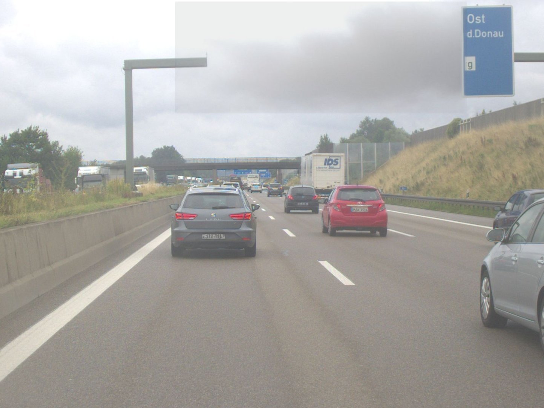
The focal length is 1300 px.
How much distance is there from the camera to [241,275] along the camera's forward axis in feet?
69.7

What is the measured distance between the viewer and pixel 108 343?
12308mm

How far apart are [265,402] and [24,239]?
7.41 metres

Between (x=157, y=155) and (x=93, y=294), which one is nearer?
(x=93, y=294)

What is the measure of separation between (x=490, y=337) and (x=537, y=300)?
85 centimetres

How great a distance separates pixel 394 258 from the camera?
26.5 meters

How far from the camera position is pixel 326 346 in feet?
40.3

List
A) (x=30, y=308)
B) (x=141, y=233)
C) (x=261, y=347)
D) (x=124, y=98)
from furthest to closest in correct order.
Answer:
(x=124, y=98) > (x=141, y=233) > (x=30, y=308) > (x=261, y=347)

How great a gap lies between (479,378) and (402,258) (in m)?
16.2

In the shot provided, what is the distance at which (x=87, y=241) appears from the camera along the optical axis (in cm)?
2175

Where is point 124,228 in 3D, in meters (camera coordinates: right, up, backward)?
(-3.22, -0.52, -28.25)

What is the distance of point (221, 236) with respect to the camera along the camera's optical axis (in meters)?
24.1

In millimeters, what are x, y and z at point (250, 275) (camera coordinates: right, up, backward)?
(-362, -1163, -21258)

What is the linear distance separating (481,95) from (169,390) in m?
53.0

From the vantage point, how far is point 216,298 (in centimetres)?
1713

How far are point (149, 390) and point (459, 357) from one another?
3.24m

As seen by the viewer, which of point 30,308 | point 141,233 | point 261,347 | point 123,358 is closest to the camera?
point 123,358

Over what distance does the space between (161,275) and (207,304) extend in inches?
190

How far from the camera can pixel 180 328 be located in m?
13.5

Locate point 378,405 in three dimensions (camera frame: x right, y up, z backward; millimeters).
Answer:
(750, -1402, -9108)

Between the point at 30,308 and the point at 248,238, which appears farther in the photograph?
the point at 248,238

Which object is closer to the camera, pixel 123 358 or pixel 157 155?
pixel 123 358

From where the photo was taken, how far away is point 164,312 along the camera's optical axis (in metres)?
15.1
